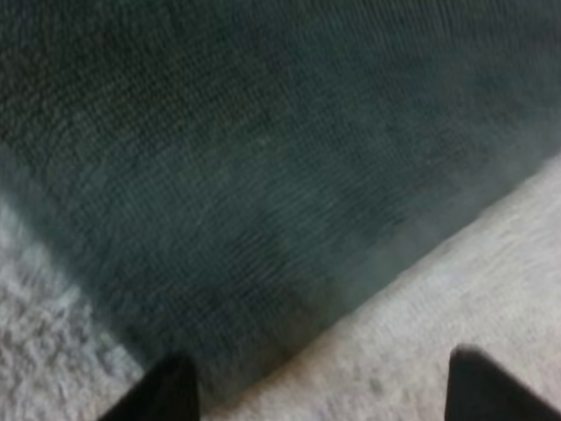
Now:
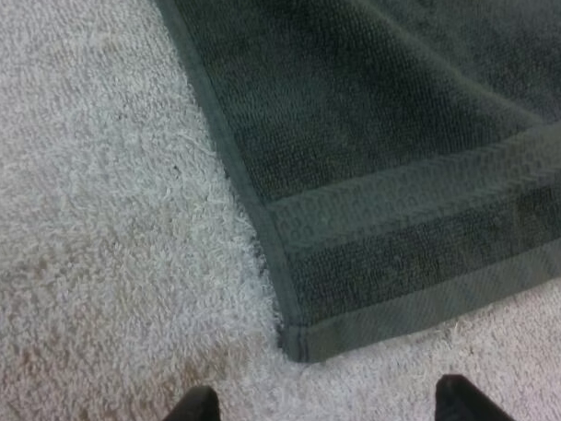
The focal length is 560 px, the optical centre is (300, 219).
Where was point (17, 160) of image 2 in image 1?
out of view
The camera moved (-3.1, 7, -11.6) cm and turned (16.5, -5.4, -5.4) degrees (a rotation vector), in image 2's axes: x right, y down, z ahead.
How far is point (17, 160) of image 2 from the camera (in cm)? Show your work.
Match in image 1: out of view, so can't triangulate
Depth ≈ 19.7 cm
